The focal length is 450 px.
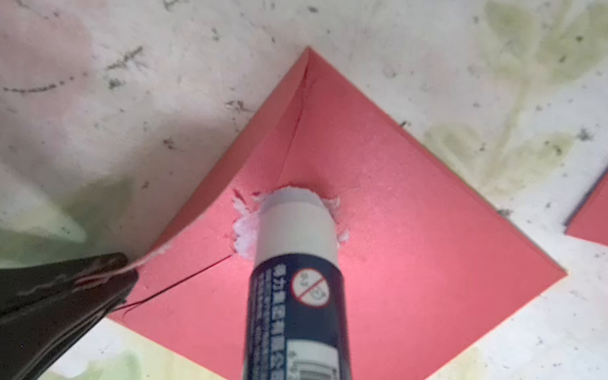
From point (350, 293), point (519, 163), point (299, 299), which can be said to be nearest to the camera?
point (299, 299)

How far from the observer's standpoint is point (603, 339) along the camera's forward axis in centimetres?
16.6

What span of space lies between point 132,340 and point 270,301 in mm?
88

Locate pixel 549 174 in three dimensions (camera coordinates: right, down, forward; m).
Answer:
(0.070, -0.004, 0.129)

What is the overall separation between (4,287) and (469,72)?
124mm

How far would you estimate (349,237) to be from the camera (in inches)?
5.47

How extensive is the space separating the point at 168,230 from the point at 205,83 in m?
0.047

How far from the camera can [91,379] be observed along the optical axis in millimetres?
178

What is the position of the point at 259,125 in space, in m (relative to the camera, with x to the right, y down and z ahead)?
(-0.012, -0.016, 0.118)

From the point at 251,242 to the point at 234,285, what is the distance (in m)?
0.019

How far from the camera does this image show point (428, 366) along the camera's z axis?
0.174 m

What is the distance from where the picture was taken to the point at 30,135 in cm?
12.1

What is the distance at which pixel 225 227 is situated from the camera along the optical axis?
135 millimetres

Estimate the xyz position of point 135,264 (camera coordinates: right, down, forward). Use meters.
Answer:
(-0.052, 0.021, 0.136)

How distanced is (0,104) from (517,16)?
0.133 metres

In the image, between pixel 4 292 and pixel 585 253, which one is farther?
pixel 585 253

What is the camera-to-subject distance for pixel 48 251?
143 millimetres

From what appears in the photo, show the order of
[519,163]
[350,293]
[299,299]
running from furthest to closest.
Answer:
[350,293], [519,163], [299,299]

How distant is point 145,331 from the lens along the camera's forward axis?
0.160 m

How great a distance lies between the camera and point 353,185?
0.129 m

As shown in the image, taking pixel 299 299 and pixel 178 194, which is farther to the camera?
pixel 178 194

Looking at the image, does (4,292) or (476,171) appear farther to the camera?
(476,171)
